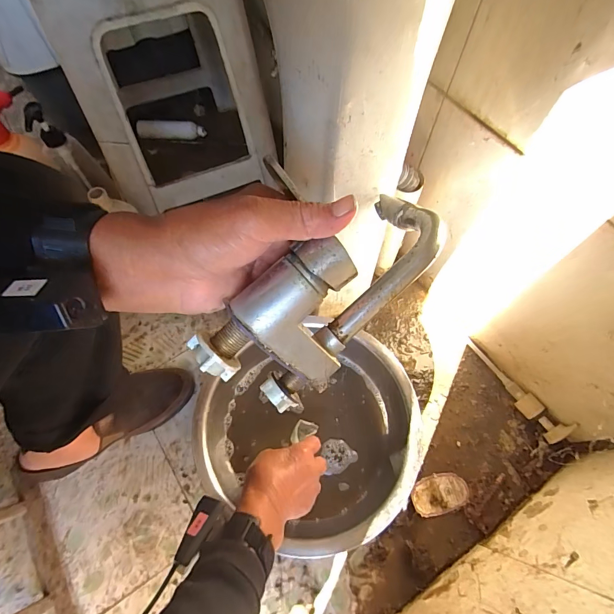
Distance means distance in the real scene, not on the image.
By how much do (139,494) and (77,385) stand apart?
0.915 feet

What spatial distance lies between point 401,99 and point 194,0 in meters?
0.40

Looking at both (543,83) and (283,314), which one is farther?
(543,83)

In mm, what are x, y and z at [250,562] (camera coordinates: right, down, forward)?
(-55, 249, 352)

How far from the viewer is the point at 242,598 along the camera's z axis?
30.9cm

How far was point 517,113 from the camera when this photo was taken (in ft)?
1.40

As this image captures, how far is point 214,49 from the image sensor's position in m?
0.85

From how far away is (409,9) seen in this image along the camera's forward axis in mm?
261

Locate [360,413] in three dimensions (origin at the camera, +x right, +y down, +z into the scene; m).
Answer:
(0.094, 0.188, 0.636)

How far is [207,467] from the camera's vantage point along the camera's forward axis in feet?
1.73

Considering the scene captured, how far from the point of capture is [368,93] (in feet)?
1.03

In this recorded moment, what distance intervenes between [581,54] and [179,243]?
1.346ft

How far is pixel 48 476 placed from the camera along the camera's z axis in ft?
1.89

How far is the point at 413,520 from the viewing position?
587 mm

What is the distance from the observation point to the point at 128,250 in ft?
0.71

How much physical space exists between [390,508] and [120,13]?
77.8cm

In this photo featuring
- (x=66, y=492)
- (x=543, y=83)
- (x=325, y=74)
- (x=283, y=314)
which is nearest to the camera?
(x=283, y=314)

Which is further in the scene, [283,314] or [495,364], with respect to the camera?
[495,364]

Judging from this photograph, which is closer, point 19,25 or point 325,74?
point 325,74

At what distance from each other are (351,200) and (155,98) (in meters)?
0.95

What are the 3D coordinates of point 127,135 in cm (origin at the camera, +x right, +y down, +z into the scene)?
(-31.3, -29.8, 62.3)

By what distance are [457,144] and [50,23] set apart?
0.58 m

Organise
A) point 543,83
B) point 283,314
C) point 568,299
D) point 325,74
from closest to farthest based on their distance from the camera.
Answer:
point 283,314, point 325,74, point 543,83, point 568,299
